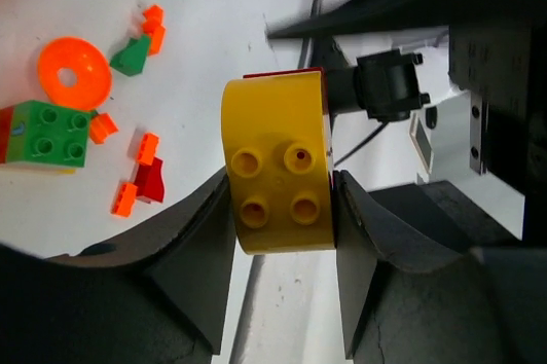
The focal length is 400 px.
If the green brick at <48, 134> should be pushed toward the yellow rounded lego at <275, 119>, do the fingers go on its left or right side in the camera image? left
In a re-render with exponential distance fog, which would show weaker contrast, the green brick at <48, 134> or the yellow rounded lego at <275, 119>? the green brick
Bucketing x into two bins where bin 0 is the right half, which does the green brick at <48, 134> fall in, column 1 or column 0? column 1
If both were identical tools, which would look larger to this wrist camera, the green brick at <48, 134> or the yellow rounded lego at <275, 119>? the yellow rounded lego
